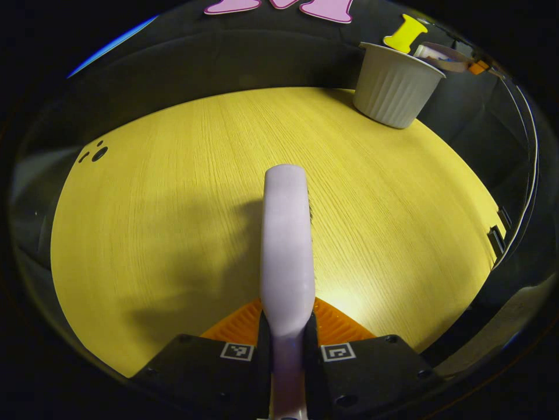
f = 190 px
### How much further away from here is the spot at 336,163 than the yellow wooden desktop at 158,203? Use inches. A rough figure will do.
2in.

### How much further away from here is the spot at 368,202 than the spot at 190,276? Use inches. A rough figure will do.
2in.

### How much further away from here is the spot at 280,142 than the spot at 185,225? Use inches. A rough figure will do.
3in.

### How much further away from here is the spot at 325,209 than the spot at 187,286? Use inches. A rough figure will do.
2in.

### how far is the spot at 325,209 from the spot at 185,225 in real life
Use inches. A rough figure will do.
6in.

